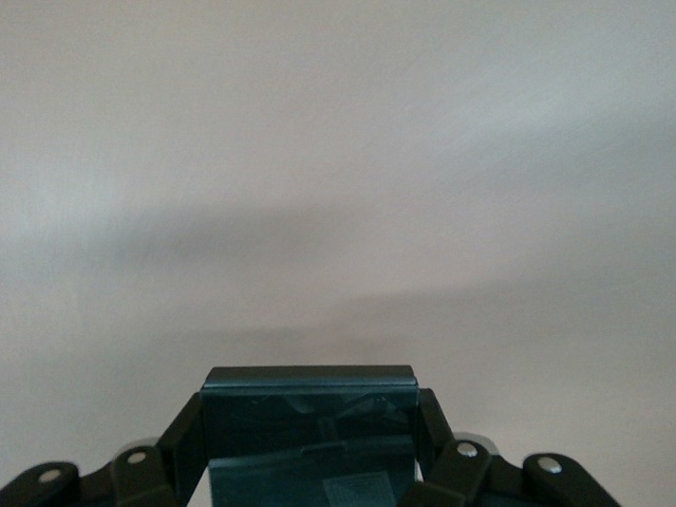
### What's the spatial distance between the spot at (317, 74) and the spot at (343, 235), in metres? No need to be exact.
0.08 metres.

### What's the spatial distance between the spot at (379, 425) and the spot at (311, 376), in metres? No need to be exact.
0.03 metres.

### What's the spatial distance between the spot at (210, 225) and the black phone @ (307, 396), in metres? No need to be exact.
0.12 metres.

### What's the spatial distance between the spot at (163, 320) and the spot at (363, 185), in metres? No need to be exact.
0.14 metres.

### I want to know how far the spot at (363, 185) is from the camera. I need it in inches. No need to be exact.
8 inches.

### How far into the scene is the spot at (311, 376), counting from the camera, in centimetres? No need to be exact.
13 centimetres.

